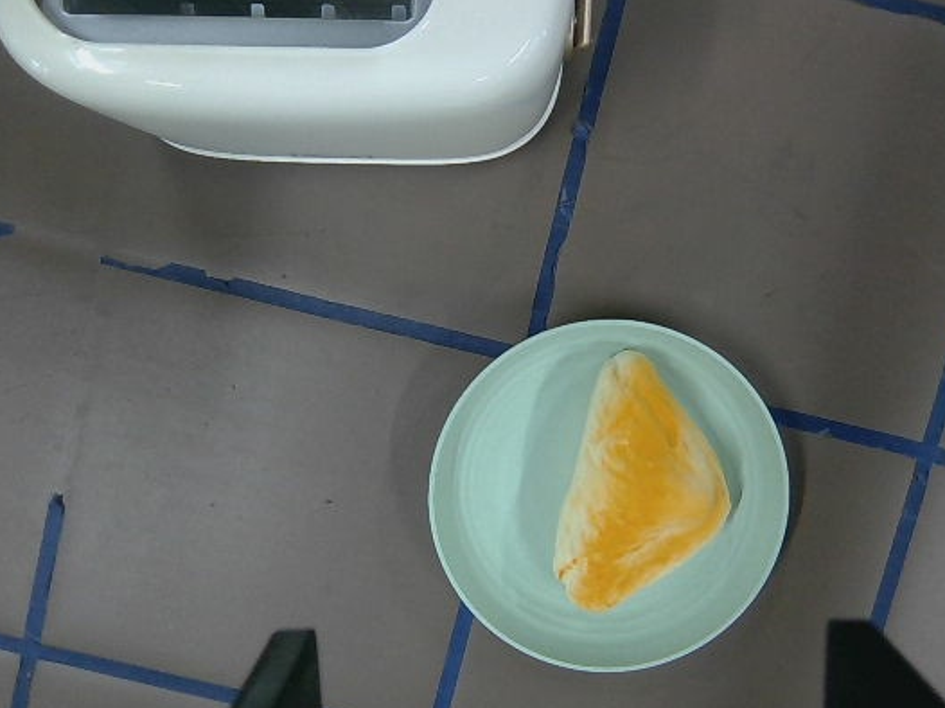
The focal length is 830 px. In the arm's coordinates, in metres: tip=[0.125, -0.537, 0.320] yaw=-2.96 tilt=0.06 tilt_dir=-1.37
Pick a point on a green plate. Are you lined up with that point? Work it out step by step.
Green plate: at (511, 435)
Where the gripper would land: (529, 427)
Gap right in the image ≈ -0.011 m
Gap up in the image ≈ -0.005 m
Image right, in the arm's axes = (cos(yaw), sin(yaw)) = (cos(-2.96), sin(-2.96)) = (-0.984, -0.181)
Image up, in the arm's axes = (-sin(yaw), cos(yaw)) = (0.181, -0.984)
Move = gap right · image right + gap up · image up = -0.011 · (-0.984, -0.181) + (-0.005) · (0.181, -0.984) = (0.010, 0.007) m
Target = tip + move = (0.125, -0.537) + (0.010, 0.007) = (0.135, -0.530) m
Distance to move = √(0.010² + 0.007²) = 0.012 m
Lined up (within 0.02 m)? 0.012 < 0.02, so yes
